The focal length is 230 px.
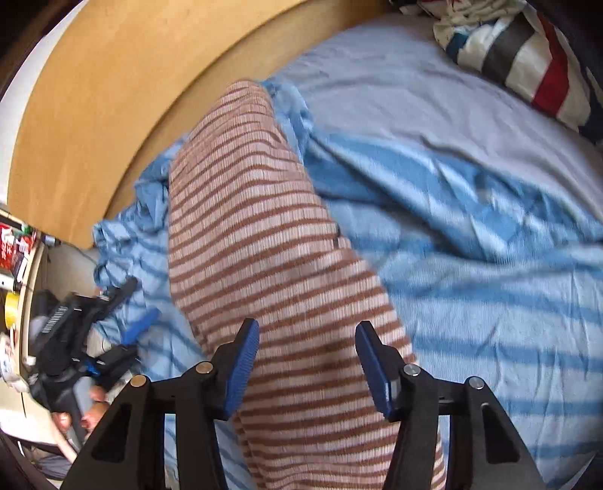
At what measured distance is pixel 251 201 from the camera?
0.569 ft

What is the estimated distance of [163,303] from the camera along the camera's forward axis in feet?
0.95

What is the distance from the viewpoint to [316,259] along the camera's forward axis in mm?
161

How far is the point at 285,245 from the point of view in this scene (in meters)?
0.16

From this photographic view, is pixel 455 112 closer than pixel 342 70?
Yes

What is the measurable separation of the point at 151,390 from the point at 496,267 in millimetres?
206

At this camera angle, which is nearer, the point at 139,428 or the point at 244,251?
the point at 139,428

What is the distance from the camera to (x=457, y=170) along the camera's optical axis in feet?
0.48

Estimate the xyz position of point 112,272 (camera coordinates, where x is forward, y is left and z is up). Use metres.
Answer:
(0.324, 0.354, -0.017)

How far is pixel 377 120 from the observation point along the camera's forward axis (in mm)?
203

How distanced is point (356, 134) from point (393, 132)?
0.134 ft

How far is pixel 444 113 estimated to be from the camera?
16.3cm

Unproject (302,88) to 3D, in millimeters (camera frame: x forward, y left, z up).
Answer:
(268, 0, 255)

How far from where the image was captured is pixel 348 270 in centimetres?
15.9

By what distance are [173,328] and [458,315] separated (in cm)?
31.7

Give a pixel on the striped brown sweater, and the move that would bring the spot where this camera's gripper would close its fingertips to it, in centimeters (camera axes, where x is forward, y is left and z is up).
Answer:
(271, 245), offset (3.5, 2.3, 4.9)

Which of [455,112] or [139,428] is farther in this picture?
[455,112]

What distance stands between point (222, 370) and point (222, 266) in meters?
0.11
